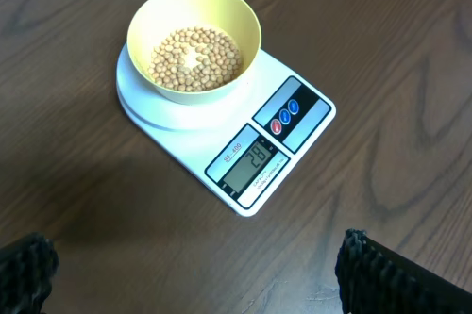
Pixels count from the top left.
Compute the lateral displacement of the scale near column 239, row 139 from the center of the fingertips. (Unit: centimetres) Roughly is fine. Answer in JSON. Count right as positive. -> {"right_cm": 4}
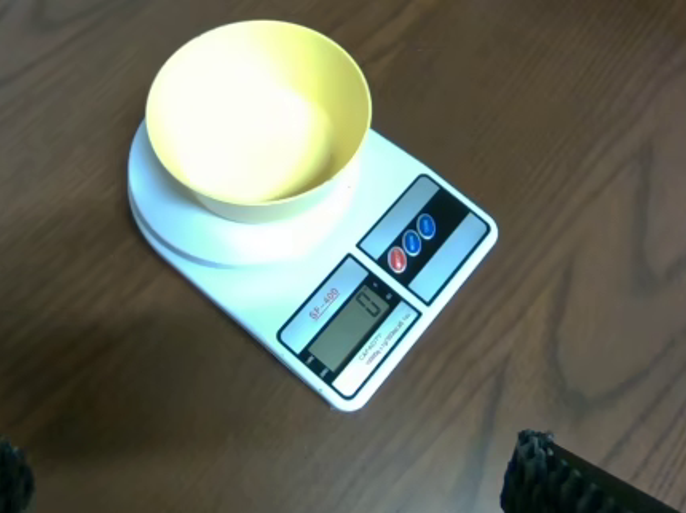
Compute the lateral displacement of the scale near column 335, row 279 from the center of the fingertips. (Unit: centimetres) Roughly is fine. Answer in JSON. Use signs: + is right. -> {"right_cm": 4}
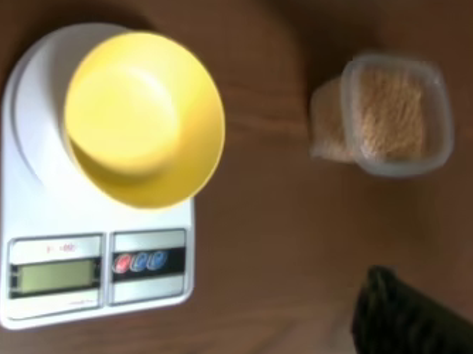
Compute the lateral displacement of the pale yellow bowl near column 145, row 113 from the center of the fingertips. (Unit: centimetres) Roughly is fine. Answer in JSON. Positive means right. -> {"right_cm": -2}
